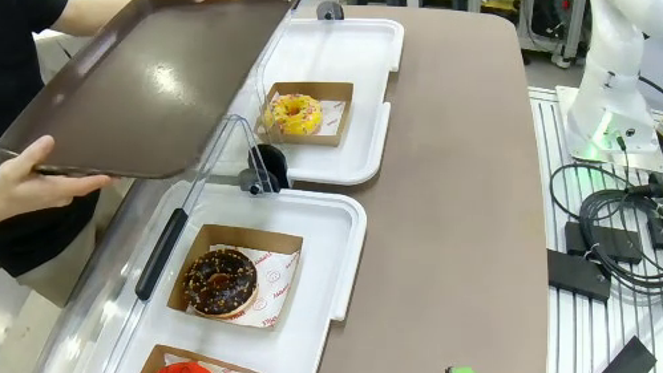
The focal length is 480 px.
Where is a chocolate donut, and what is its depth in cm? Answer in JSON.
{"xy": [221, 282], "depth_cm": 58.8}
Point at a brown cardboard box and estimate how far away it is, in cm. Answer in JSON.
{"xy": [211, 235], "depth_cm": 64.3}
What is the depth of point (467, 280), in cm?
55.5
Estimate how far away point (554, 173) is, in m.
0.790
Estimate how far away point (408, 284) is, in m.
0.568
